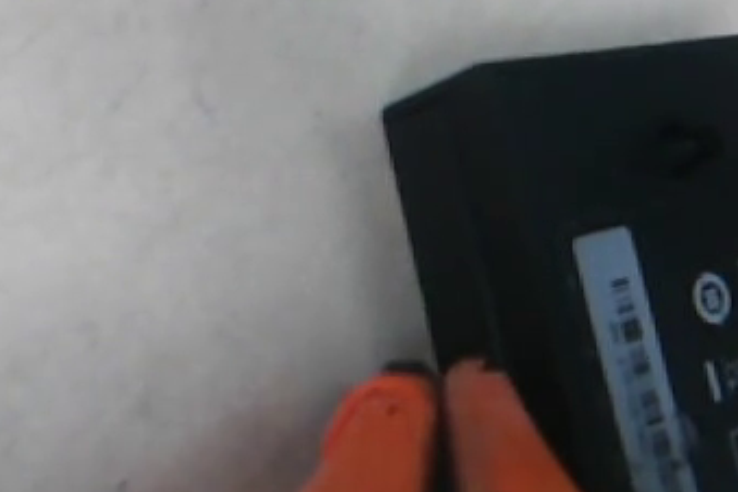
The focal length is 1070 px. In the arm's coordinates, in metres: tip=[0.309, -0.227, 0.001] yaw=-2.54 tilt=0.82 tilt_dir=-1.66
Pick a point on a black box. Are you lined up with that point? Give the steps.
Black box: at (623, 236)
Where the gripper would land if lowered straight down: (449, 439)
Error right in the image ≈ 0.010 m
Error up in the image ≈ 0.021 m
Image right, in the arm's axes = (cos(yaw), sin(yaw)) = (cos(-2.54), sin(-2.54)) = (-0.824, -0.566)
Image up, in the arm's axes = (-sin(yaw), cos(yaw)) = (0.566, -0.824)
Move = error right × image right + error up × image up = 0.010 × (-0.824, -0.566) + 0.021 × (0.566, -0.824) = (0.004, -0.023) m
Target = tip + move = (0.309, -0.227) + (0.004, -0.023) = (0.313, -0.250) m
Distance to move = √(0.004² + (-0.023)²) = 0.023 m
Lined up (within 0.02 m)? 0.023 ≥ 0.02, so no
